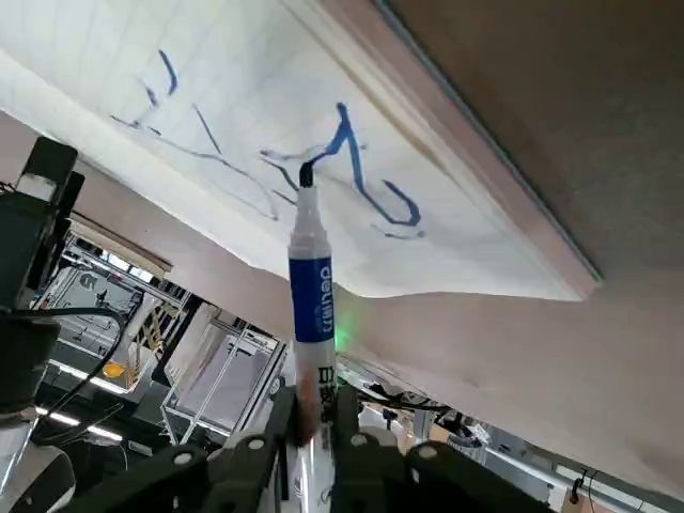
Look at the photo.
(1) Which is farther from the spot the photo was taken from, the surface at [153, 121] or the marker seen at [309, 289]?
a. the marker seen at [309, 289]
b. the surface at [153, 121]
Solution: b
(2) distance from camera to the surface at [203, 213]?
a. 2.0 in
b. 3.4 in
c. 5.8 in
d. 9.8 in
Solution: d
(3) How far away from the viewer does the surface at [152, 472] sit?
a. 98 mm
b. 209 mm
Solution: a
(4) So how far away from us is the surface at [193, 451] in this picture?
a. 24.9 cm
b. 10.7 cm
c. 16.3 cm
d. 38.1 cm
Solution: b
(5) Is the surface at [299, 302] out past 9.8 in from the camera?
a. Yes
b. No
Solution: b
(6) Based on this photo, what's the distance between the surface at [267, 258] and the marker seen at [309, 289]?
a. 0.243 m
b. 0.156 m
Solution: b
